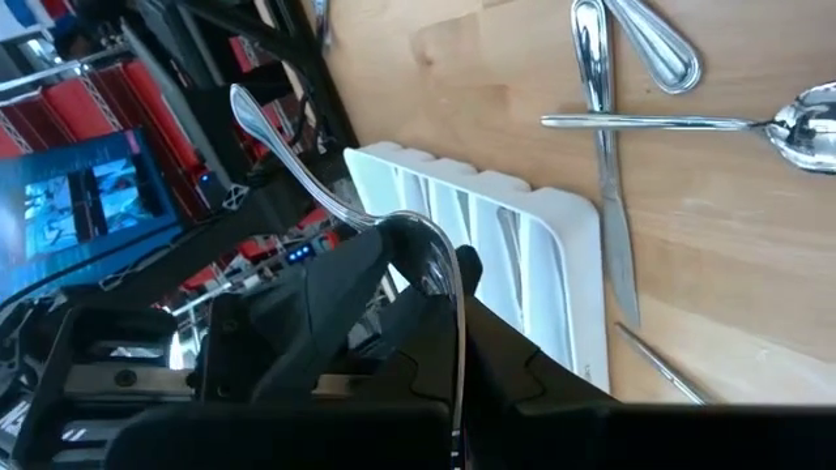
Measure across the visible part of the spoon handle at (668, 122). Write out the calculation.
Actual size ≈ 11.2 cm
Edges: (541, 122), (753, 122)
Size in pixels = 753 - 541 = 212 px
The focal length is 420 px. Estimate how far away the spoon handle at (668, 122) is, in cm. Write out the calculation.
Depth = focal length * actual size / size in pixels = 420 * 11.2 / 212 = 22.2 cm
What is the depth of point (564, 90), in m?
0.24
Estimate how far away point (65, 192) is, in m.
1.11
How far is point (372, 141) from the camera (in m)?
0.51
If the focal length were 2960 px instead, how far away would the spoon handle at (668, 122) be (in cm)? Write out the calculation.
Depth = focal length * actual size / size in pixels = 2960 * 11.2 / 212 = 156.4 cm
